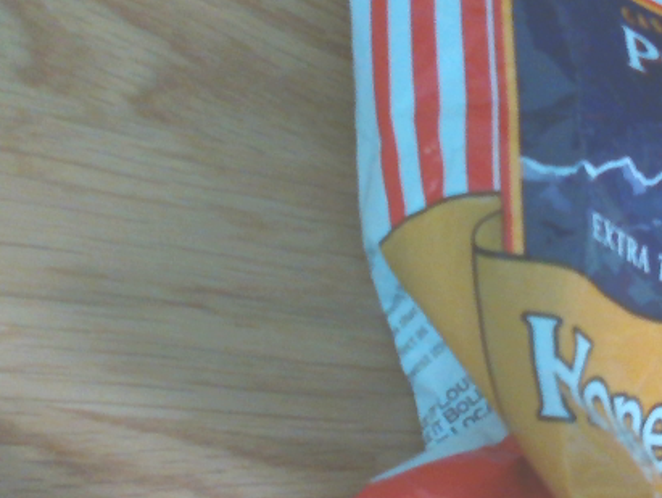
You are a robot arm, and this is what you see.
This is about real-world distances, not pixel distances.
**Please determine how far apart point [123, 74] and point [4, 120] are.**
2.3 cm.

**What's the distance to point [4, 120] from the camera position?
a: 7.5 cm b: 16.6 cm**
b

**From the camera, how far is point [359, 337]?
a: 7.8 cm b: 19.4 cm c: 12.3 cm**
b

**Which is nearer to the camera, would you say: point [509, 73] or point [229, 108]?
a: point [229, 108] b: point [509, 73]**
b

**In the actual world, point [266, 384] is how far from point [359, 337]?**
2.2 cm.

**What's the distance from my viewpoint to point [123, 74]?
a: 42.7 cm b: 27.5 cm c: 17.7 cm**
c

